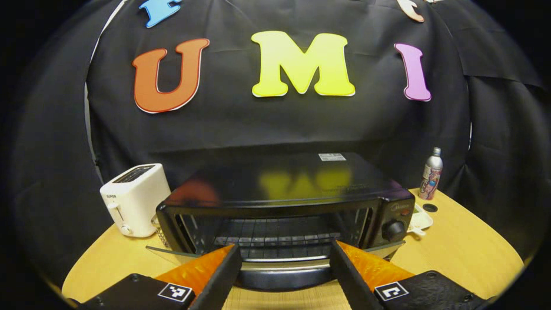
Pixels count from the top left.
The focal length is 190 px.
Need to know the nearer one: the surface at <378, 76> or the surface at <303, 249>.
the surface at <303, 249>
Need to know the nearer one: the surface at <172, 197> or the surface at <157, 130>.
the surface at <172, 197>
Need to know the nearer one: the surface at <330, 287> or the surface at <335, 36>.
the surface at <330, 287>
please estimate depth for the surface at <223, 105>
538 millimetres
